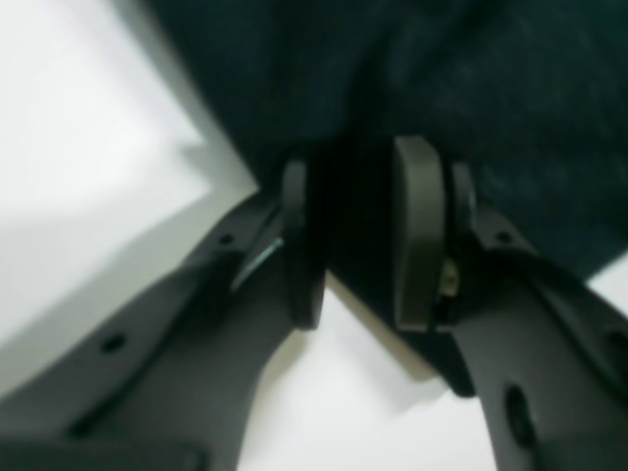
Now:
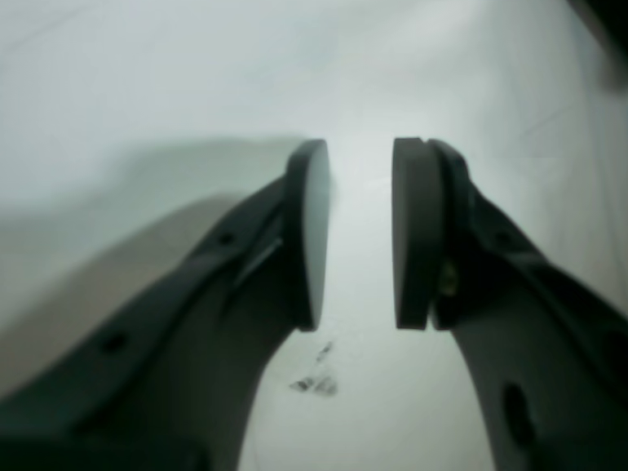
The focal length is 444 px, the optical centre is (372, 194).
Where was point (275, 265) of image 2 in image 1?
on the gripper
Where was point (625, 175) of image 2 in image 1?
hidden
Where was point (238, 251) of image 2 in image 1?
on the gripper
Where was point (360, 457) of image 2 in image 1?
out of view
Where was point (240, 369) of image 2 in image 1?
on the gripper
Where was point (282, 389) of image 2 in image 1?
out of view
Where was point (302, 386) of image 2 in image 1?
out of view
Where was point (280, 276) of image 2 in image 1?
on the gripper
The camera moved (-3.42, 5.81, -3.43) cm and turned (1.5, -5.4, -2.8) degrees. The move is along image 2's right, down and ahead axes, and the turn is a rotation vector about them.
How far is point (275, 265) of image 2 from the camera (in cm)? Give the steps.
Same point in image 1: it moves with the camera, so can't triangulate
Estimated depth ≈ 8.6 cm
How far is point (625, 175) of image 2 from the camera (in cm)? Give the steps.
Same point in image 1: hidden, so can't triangulate
Estimated depth ≈ 18.3 cm
